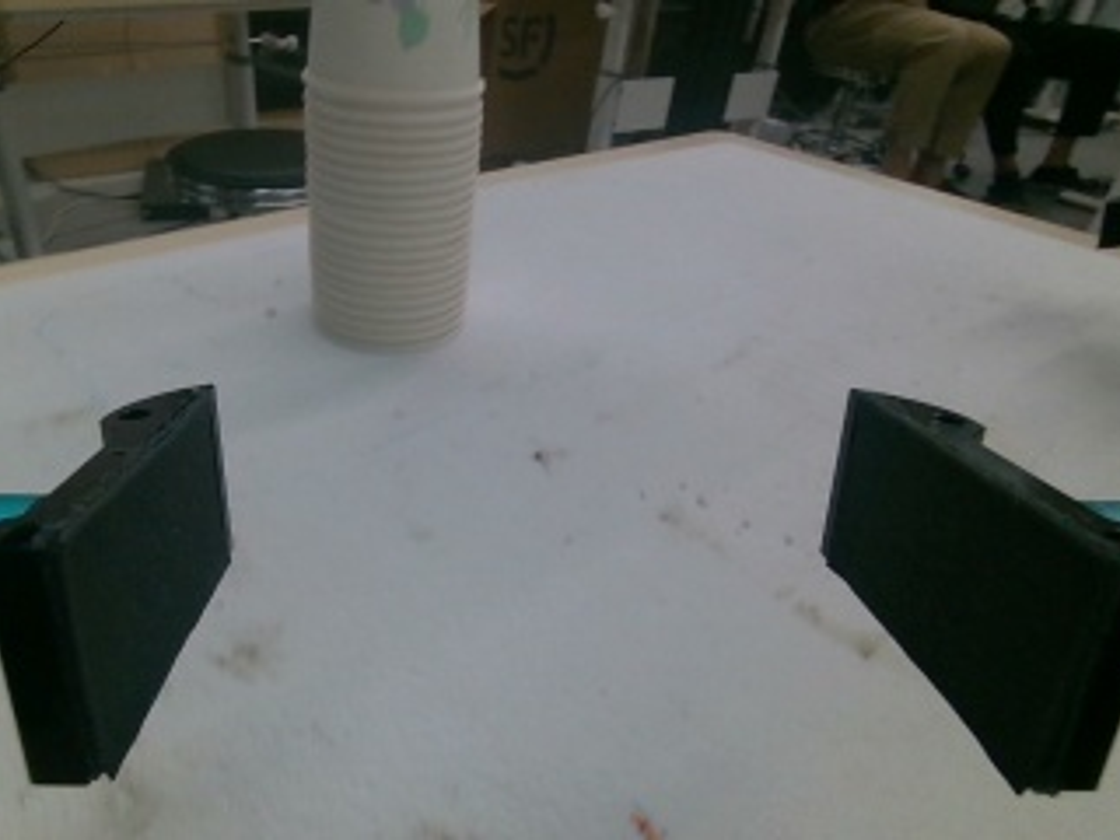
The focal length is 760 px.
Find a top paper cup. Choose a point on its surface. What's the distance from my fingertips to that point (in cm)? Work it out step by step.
Where the fingertips would meet: pixel (523, 470), depth ≈ 11.4 cm
Top paper cup: pixel (390, 43), depth ≈ 26.7 cm
Ahead = object depth - fingertip depth = 26.7 - 11.4 = 15.3 cm
Right of the fingertips ≈ -3.4 cm
Down from the fingertips ≈ -14.0 cm
Total distance = sqrt(ahead^2 + right^2 + down^2) = sqrt(15.3^2 + (-3.4)^2 + (-14.0)^2) = 21.0 cm
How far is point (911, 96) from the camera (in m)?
2.30
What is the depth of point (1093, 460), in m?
0.30
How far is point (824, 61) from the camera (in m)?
2.54
